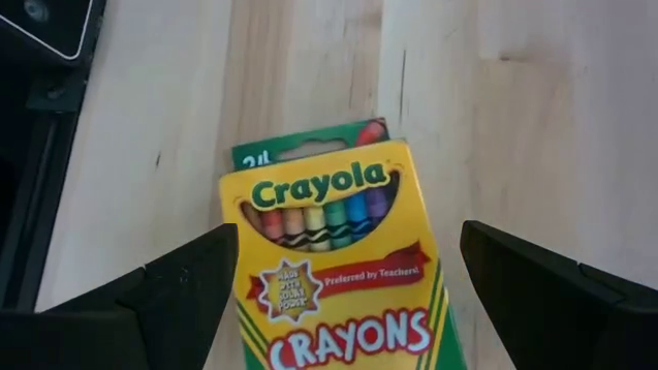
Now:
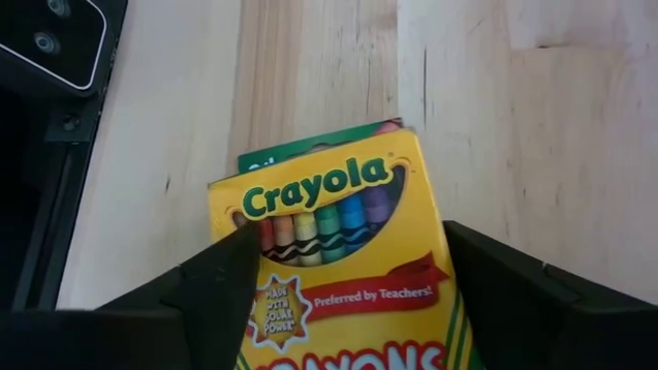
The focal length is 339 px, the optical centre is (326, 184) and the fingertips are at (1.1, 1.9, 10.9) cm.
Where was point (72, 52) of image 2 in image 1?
[61, 20]
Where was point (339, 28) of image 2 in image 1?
[328, 20]
